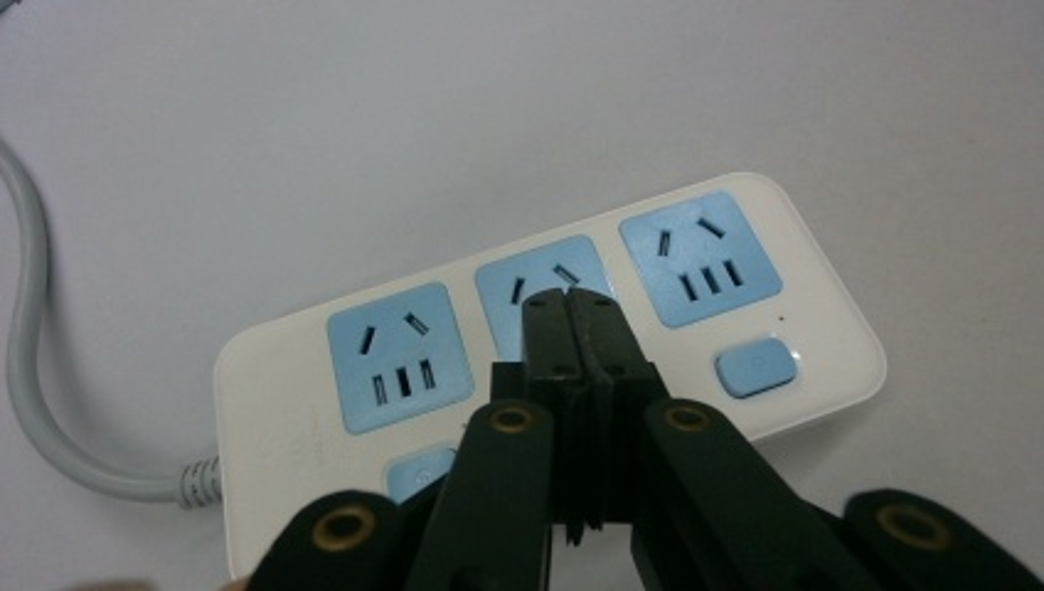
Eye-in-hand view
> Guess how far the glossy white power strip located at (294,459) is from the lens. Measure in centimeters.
13.2 cm.
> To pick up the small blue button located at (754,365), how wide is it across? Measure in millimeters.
Probably around 11 mm.
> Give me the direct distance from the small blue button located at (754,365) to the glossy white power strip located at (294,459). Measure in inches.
Roughly 4.6 in.
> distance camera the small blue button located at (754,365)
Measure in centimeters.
Around 13.0 cm.
